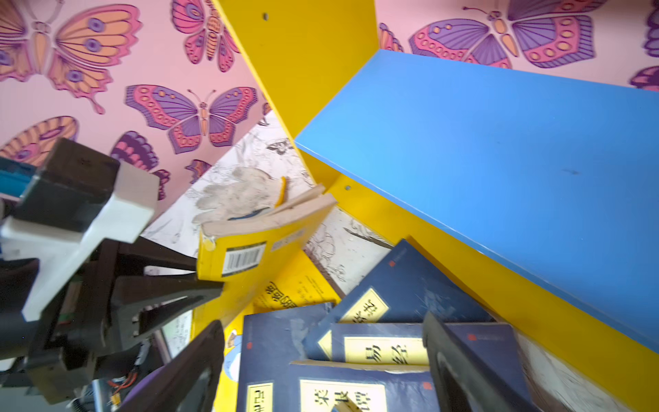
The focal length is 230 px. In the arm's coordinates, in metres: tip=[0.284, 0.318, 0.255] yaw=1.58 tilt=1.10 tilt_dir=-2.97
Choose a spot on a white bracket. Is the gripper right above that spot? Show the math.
White bracket: pixel (126, 212)
Going straight down, the gripper lands at: (382, 361)
Gap right in the picture: about -0.097 m
Gap up in the picture: about 0.050 m
Picture right, in the arm's axes = (cos(yaw), sin(yaw)) = (cos(1.58), sin(1.58)) = (-0.009, 1.000)
Picture up, in the arm's axes = (-sin(yaw), cos(yaw)) = (-1.000, -0.009)
Move = gap right * picture right + gap up * picture up = -0.097 * (-0.009, 1.000) + 0.050 * (-1.000, -0.009) = (-0.049, -0.097) m
New position = tip + move = (0.284, 0.318) + (-0.049, -0.097) = (0.235, 0.221) m
Length of the move = sqrt((-0.049)^2 + (-0.097)^2) = 0.109 m
Lined up (within 0.02 m)? 0.109 >= 0.02, so no
